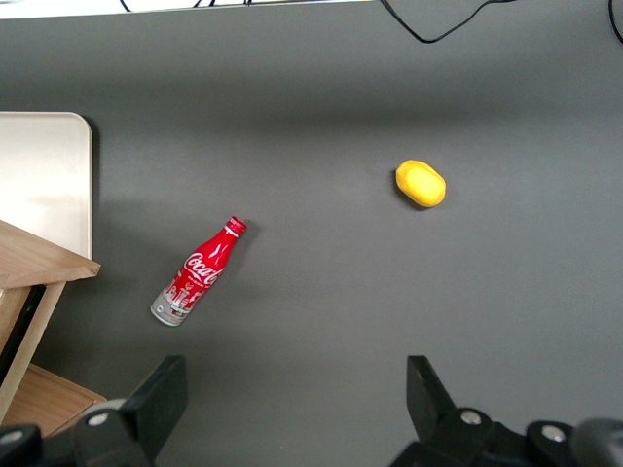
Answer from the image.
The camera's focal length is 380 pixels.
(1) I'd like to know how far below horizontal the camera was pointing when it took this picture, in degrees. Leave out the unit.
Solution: 88
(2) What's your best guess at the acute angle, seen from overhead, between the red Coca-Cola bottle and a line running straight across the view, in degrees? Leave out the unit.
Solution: 50
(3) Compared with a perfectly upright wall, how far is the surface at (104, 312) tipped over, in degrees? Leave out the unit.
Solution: 90
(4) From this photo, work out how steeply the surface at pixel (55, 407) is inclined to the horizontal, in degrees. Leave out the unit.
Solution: 88
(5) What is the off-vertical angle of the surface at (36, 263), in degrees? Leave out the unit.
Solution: 2
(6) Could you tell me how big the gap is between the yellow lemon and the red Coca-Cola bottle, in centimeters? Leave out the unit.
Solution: 23.7
